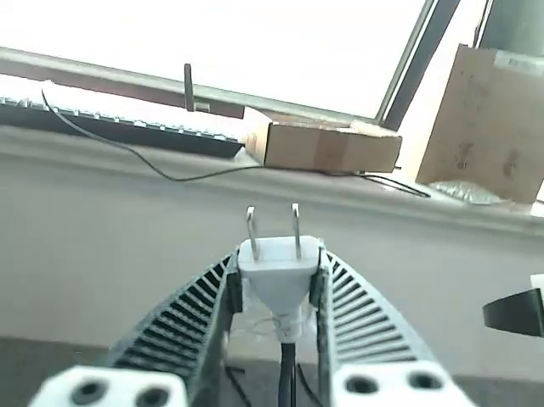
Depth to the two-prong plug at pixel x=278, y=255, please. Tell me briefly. I'd say 13 centimetres.
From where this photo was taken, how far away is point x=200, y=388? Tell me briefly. Roughly 8 centimetres.
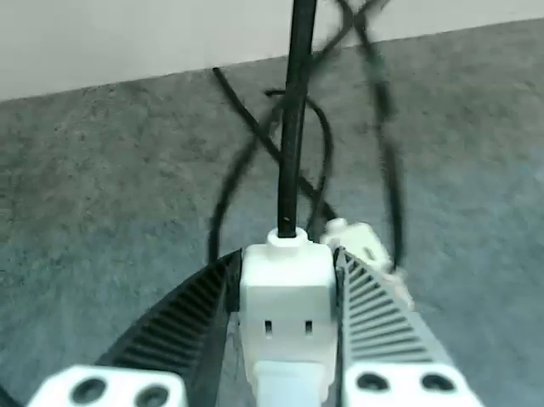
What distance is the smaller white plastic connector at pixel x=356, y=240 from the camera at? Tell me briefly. 20 centimetres or so.
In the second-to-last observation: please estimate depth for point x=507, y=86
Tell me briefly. I'd say 52 centimetres.
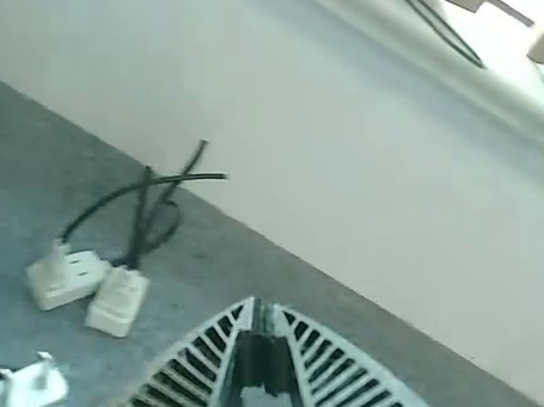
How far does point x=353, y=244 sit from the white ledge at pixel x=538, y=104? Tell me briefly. roughly 20 centimetres
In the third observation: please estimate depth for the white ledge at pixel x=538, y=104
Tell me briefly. Roughly 36 centimetres.
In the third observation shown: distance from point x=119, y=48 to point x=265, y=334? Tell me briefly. They're about 42 centimetres apart.
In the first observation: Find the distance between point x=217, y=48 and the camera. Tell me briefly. About 68 centimetres from the camera.
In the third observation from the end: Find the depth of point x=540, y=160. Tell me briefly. Maybe 55 centimetres.
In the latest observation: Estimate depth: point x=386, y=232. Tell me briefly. It's roughly 48 centimetres from the lens.
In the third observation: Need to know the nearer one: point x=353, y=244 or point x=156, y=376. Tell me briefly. The closer one is point x=156, y=376.
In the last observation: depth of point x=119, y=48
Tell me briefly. That's 48 centimetres.
